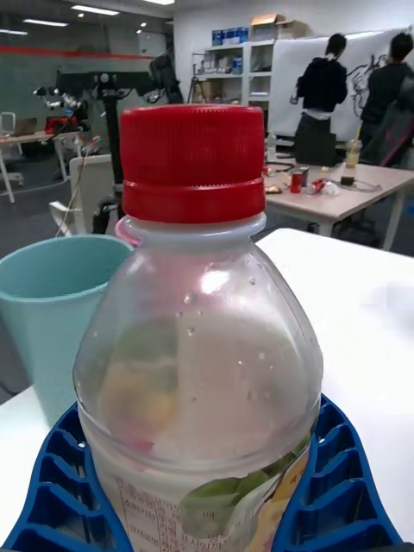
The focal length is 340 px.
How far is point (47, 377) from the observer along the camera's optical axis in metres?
0.380

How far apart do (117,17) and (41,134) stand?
13.509ft

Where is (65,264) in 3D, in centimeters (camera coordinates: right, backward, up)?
(-19.1, -46.4, 1.8)

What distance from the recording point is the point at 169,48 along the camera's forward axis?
7.569 metres

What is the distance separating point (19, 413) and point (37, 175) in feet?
18.842

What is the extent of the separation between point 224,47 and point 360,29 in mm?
2494

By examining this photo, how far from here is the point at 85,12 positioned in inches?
252.70

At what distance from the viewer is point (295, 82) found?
18.879ft

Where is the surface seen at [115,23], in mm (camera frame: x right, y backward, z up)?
(-1815, -6757, 5128)

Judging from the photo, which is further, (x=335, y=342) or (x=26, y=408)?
(x=335, y=342)

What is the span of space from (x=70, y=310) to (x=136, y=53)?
845.3 cm

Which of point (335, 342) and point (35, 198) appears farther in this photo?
point (35, 198)

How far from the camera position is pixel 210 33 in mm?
6978

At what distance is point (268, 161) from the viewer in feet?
7.978

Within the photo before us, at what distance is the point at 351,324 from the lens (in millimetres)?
625

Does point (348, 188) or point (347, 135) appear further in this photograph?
point (347, 135)

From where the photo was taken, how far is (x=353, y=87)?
5297 mm
